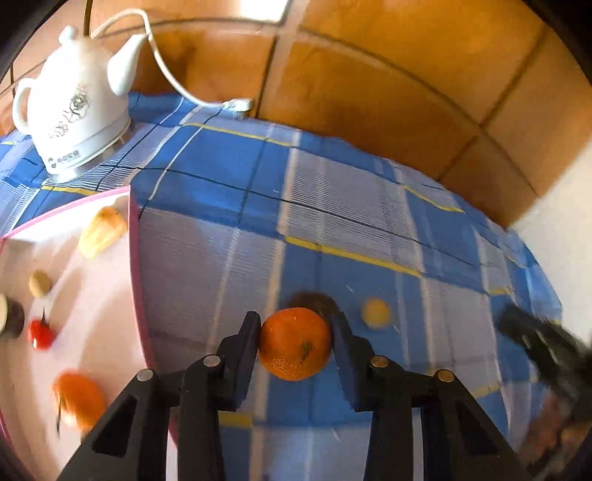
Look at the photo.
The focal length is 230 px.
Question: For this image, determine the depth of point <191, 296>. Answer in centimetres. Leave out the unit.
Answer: 15.9

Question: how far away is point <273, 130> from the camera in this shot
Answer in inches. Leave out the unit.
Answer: 11.8

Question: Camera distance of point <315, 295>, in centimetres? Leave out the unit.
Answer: 18.9

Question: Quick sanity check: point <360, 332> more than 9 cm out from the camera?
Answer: Yes

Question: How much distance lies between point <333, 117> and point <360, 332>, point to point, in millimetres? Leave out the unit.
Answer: 332

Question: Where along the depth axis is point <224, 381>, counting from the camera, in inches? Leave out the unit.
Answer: 2.6

